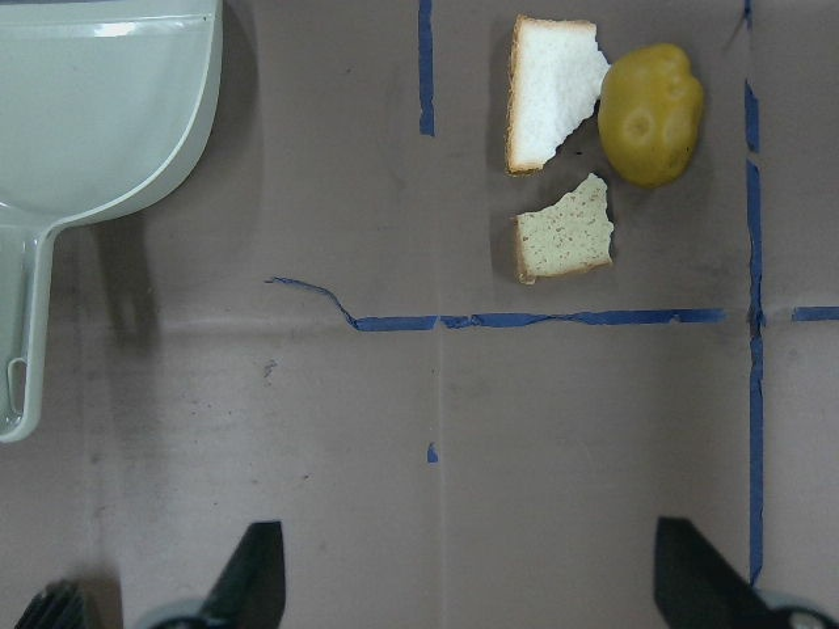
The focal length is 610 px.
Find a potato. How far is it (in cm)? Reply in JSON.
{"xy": [650, 115], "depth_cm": 38.9}
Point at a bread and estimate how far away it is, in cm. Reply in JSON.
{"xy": [552, 93], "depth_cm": 42.2}
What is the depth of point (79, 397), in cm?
43.6
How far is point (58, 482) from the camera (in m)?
0.437
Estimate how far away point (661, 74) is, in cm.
38.7
